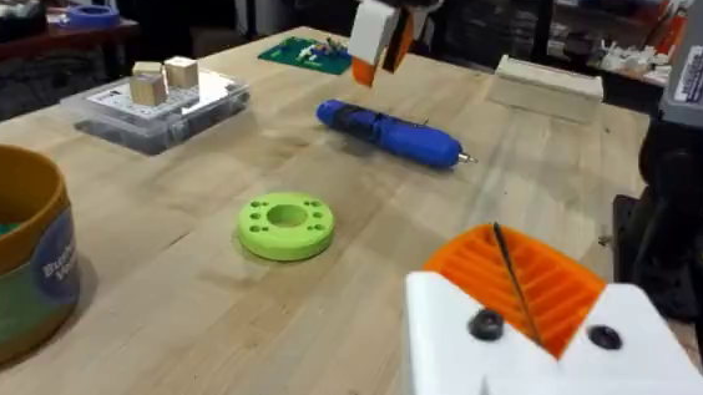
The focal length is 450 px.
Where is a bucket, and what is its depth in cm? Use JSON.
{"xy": [25, 262], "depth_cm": 26.3}
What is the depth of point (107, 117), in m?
0.526
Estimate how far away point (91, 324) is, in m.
0.322
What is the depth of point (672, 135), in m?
0.393
